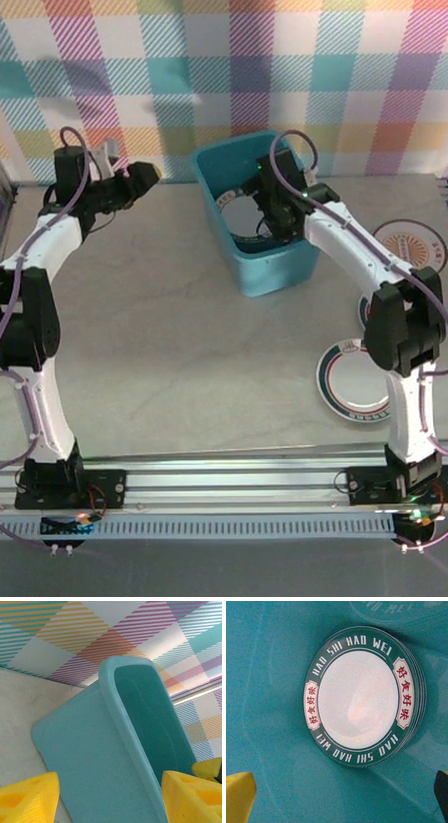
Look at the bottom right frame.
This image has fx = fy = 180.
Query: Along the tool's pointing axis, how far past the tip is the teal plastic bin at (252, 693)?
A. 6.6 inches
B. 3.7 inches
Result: A
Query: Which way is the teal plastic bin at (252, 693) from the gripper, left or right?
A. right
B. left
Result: B
